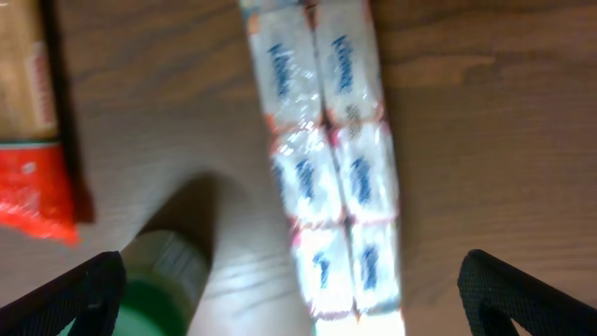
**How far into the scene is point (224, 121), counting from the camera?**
21.2 centimetres.

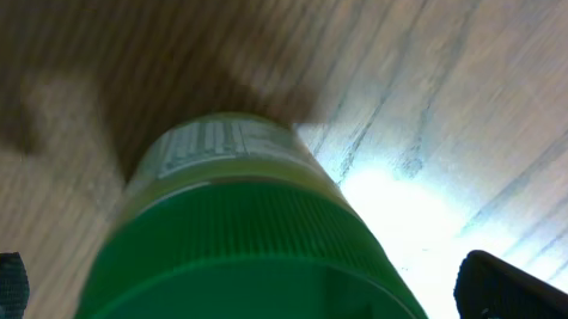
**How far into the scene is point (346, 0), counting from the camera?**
12.7 centimetres.

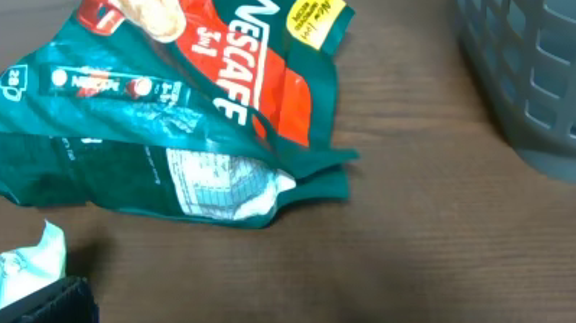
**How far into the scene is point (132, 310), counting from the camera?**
25.8 centimetres.

